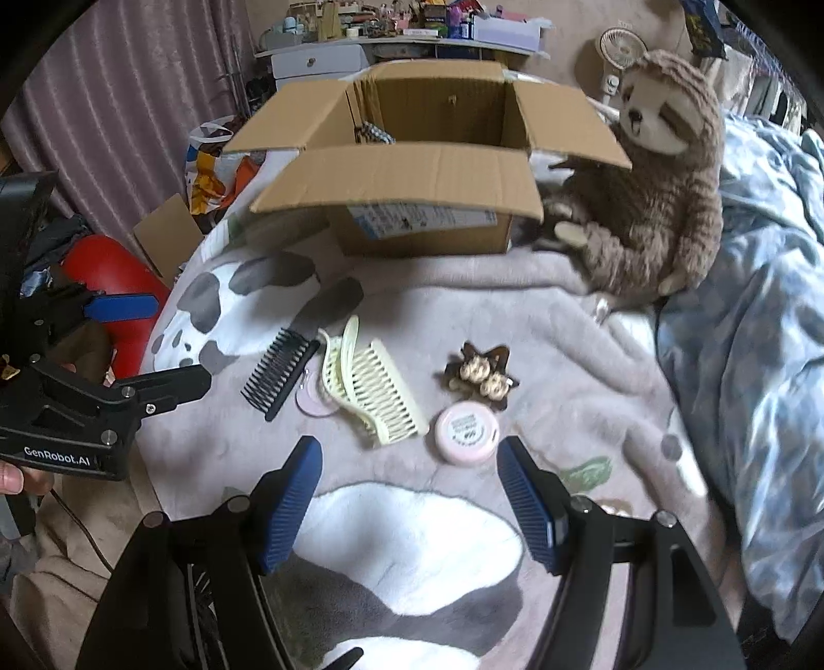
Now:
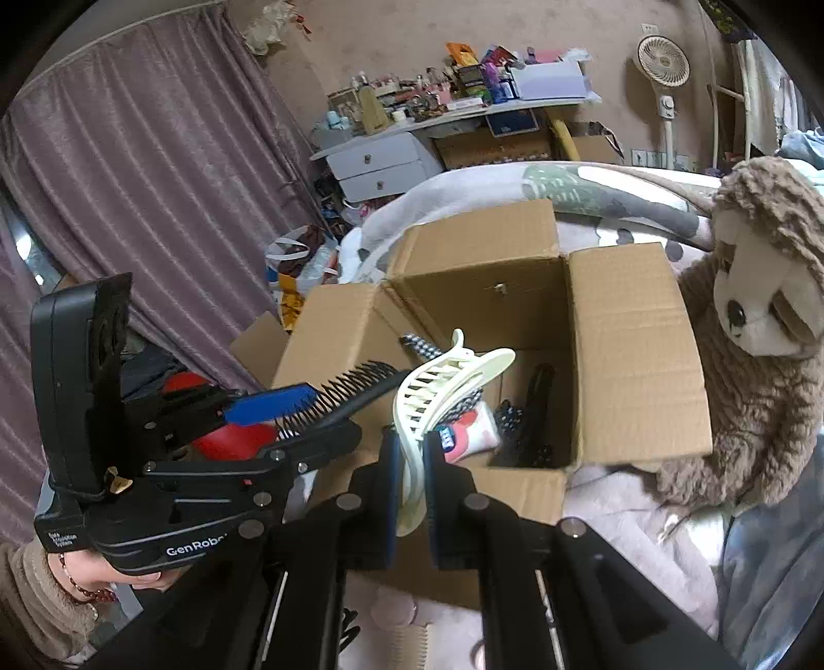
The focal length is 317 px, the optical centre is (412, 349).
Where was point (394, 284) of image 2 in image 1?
[364, 84]
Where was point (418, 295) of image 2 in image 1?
[380, 98]
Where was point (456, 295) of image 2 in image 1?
[412, 102]
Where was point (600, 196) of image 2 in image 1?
hidden
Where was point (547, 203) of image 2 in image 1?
[497, 66]
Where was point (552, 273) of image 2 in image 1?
[496, 92]
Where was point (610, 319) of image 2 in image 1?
[545, 107]
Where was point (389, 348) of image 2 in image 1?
[345, 129]
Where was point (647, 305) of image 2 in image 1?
[572, 109]
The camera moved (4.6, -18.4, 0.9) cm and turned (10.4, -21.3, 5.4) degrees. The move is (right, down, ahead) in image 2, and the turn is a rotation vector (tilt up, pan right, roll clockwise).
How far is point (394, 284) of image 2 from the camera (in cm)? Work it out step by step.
In image 1: (364, 84)
Lens distortion: too large to triangulate
Depth by eye ~ 30.9 cm
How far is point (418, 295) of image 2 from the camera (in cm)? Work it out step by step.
In image 1: (380, 98)
Lens distortion: too large to triangulate
Depth by eye ~ 31.7 cm
